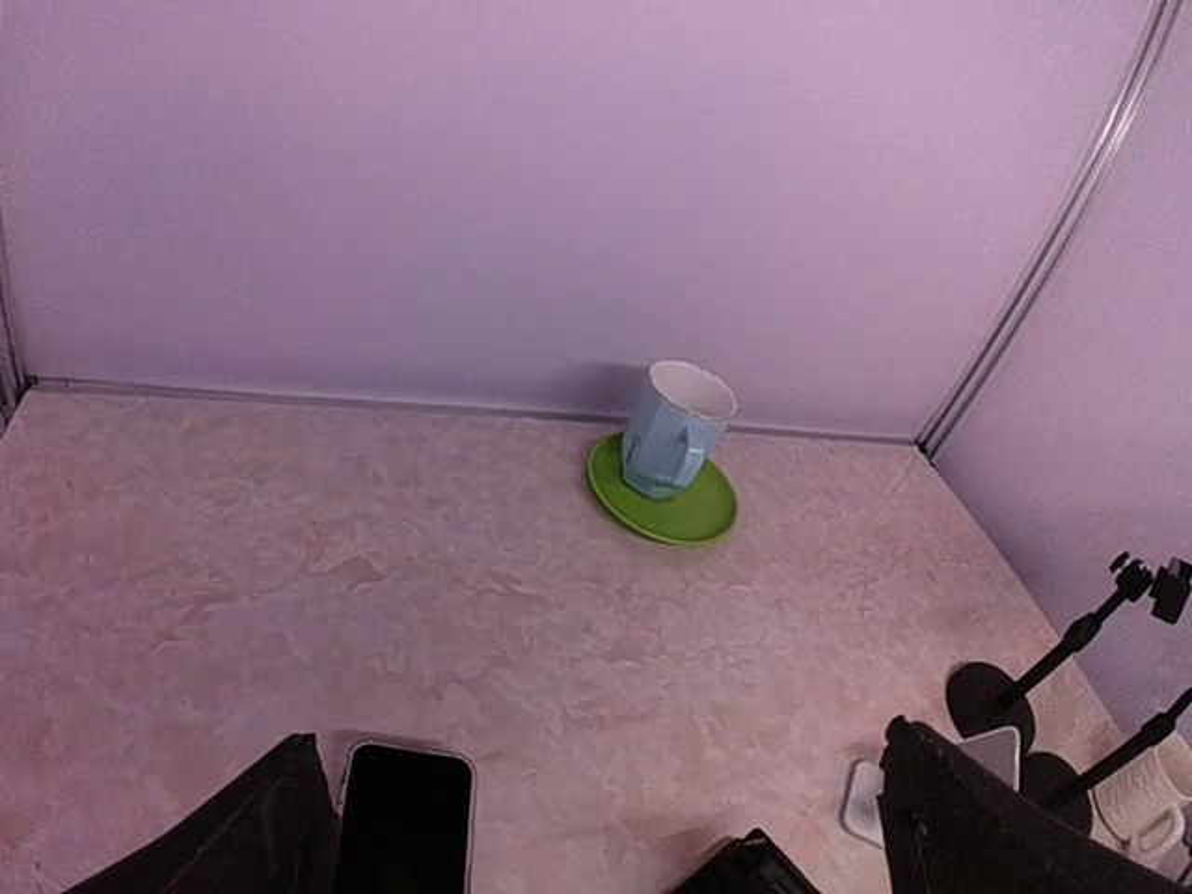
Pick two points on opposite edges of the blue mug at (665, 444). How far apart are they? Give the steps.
Actual size ≈ 12.7 cm
Endpoints: (642, 492), (703, 369)
Size in the image = √((703 − 642)² + (492 − 369)²) = 137 px
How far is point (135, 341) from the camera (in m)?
0.50
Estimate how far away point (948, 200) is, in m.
0.65
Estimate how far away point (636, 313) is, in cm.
64.9
